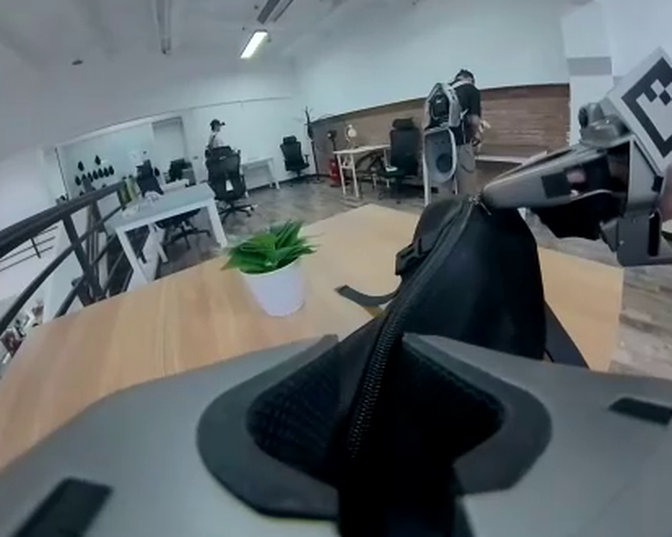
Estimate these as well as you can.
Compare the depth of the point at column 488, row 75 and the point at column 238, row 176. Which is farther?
The point at column 238, row 176 sits farther back.
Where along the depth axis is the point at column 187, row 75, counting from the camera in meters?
3.82 meters.
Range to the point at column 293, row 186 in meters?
It's roughly 5.18 meters from the lens.
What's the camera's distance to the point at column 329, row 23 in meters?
The camera is 3.03 meters from the point at column 329, row 23.
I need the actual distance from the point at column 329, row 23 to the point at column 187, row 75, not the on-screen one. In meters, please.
approx 3.14 meters
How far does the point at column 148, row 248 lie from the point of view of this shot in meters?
The depth is 2.69 meters.
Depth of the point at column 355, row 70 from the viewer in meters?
Depth: 3.26 meters.
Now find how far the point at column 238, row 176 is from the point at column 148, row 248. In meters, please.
Somewhere around 1.62 meters.
